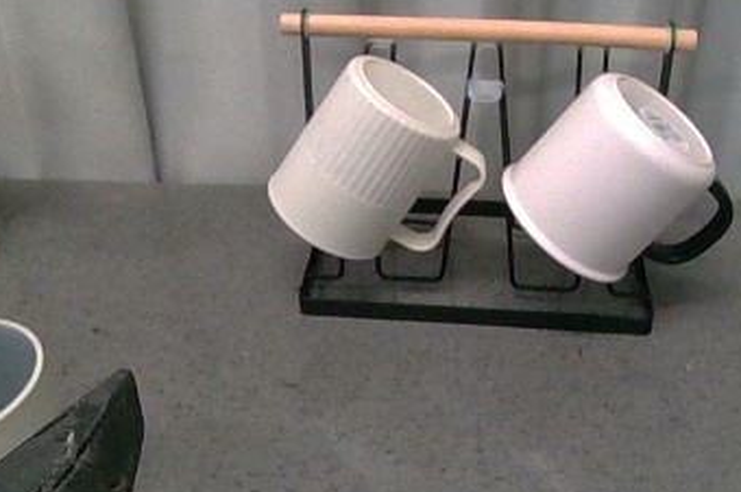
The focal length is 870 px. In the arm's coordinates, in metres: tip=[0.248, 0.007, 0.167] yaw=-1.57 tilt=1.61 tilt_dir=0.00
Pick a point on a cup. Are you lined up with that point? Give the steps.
Cup: at (380, 136)
Where the gripper would land if lowered straight down: below the picture
Gap right in the picture ≈ -0.028 m
Gap up in the picture ≈ 0.357 m
Picture right, in the arm's axes = (cos(yaw), sin(yaw)) = (cos(-1.57), sin(-1.57)) = (0.001, -1.000)
Picture up, in the arm's axes = (-sin(yaw), cos(yaw)) = (1.000, 0.001)
Move = gap right × picture right + gap up × picture up = -0.028 × (0.001, -1.000) + 0.357 × (1.000, 0.001) = (0.357, 0.028) m
Goal = tip + move = (0.248, 0.007) + (0.357, 0.028) = (0.605, 0.035) m
Length of the move = √(0.357² + 0.028²) = 0.358 m
Lined up (within 0.02 m)? 0.358 ≥ 0.02, so no
